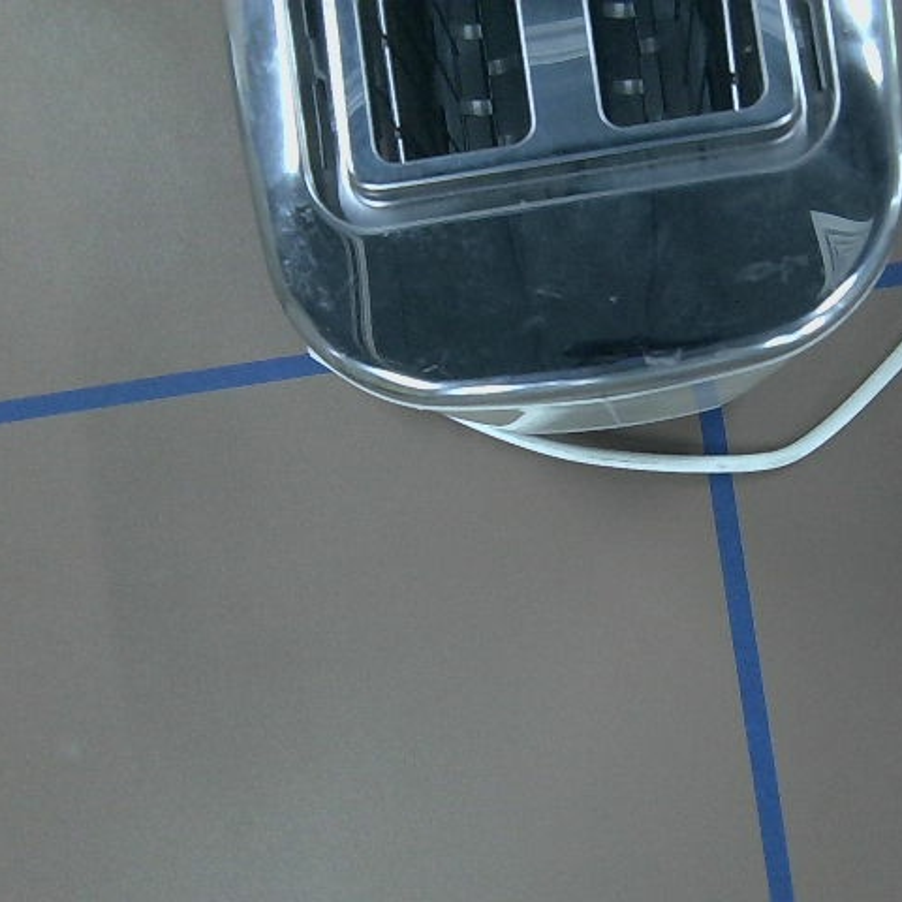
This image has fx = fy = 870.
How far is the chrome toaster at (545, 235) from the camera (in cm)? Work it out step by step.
Real span ≈ 14.4 cm
Opposite edges: (264, 235), (893, 235)
Apparent span = 893 − 264 = 629 px
Depth = focal length × real span / apparent span = 870 × 14.4 / 629 = 19.9 cm
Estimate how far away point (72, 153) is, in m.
0.400
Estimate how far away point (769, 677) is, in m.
0.372
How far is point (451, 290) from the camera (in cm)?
19.9
